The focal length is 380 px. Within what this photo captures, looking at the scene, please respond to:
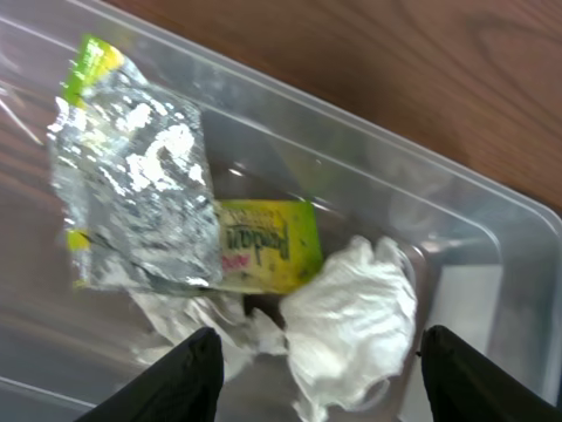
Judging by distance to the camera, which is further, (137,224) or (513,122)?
(513,122)

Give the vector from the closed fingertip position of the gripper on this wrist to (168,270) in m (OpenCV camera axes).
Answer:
(-0.056, -0.009, 0.073)

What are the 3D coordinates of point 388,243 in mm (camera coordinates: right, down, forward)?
(66, 20, 230)

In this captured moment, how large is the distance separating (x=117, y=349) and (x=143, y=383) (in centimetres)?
15.4

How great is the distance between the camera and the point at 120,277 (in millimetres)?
163

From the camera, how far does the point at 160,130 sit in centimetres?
15.8

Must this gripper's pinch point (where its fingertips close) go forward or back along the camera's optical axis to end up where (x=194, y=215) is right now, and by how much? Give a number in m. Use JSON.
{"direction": "forward", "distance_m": 0.073}

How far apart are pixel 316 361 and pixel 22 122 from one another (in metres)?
0.203

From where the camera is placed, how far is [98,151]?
0.517 feet

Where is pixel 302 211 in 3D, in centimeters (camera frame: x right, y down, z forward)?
(1.2, 0.0, 20.1)

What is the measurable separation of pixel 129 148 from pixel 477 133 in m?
0.232

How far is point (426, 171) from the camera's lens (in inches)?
5.91

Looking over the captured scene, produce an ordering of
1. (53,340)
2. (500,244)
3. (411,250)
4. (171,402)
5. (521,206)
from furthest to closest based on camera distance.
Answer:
(411,250)
(53,340)
(500,244)
(521,206)
(171,402)

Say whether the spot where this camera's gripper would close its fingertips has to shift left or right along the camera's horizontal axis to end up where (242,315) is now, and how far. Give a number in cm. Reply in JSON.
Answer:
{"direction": "left", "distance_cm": 2.6}

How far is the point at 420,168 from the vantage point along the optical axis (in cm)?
15.0

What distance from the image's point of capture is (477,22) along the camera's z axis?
283mm

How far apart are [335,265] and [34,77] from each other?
0.197 meters

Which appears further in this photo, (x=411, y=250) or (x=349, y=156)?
(x=411, y=250)

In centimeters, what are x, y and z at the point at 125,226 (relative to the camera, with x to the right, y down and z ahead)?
(-6.3, 0.6, 16.2)

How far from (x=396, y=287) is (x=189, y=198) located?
0.116m

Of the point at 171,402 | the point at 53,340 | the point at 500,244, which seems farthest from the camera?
the point at 53,340

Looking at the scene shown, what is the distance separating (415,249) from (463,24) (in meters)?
0.185

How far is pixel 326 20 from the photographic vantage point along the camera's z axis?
10.37 inches

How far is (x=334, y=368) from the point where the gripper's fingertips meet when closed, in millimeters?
105

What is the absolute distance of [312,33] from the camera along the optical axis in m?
0.260

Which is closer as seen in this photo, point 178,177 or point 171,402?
point 171,402

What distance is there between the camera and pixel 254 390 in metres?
0.208
